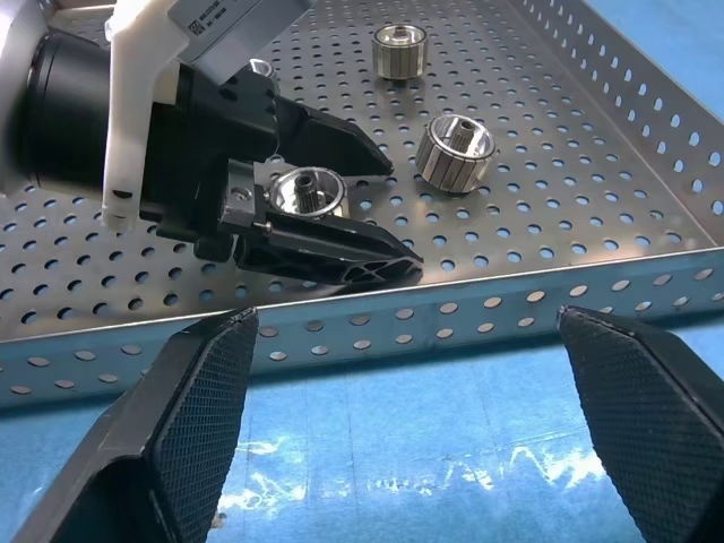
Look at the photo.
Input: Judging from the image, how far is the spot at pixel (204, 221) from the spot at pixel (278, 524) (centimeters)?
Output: 10.8
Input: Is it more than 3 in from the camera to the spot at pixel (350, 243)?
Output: Yes.
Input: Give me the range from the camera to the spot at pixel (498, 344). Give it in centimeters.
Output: 19.4
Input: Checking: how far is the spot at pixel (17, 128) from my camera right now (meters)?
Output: 0.124
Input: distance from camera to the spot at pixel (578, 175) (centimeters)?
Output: 23.3
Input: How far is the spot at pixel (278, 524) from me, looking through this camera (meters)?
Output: 0.152
